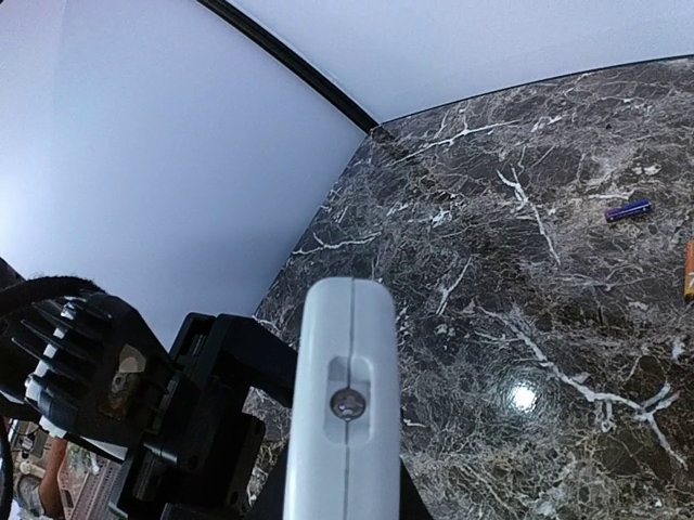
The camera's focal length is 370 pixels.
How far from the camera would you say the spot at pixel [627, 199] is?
I'd say 25.2 cm.
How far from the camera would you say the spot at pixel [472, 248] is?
I'd say 38.2 cm.
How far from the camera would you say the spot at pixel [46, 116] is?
I'd say 56.6 cm.
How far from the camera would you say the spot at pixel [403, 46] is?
I'd say 56.8 cm.
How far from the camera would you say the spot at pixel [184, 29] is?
I'd say 67.1 cm.
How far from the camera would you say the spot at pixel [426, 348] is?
I'd say 35.9 cm.
